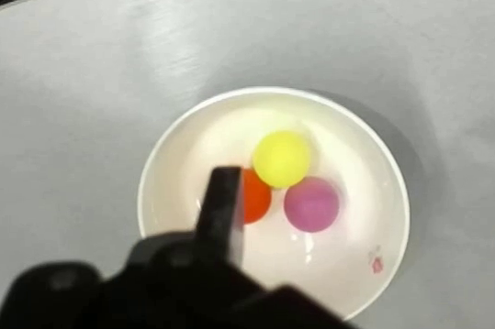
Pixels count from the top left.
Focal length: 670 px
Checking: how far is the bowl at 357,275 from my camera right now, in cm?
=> 45.9 centimetres
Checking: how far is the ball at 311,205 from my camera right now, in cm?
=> 45.7 centimetres
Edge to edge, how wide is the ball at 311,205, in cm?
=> 4.0 centimetres
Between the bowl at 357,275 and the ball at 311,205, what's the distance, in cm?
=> 5.7 centimetres
